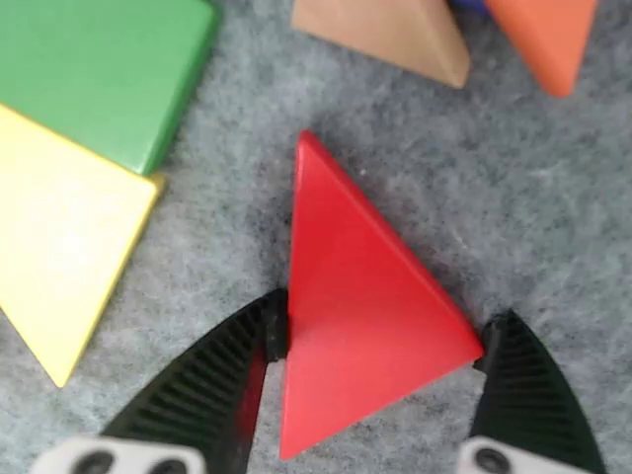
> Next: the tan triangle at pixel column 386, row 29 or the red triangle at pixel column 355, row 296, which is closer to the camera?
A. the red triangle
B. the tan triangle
B
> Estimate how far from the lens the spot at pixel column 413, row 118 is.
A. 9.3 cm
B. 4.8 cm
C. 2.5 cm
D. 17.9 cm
A
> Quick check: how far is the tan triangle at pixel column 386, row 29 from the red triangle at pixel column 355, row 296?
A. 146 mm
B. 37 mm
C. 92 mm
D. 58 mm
D
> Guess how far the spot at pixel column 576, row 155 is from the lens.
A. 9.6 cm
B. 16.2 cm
A
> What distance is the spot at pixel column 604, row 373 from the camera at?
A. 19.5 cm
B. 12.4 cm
B
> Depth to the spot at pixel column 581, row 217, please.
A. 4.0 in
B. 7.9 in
A
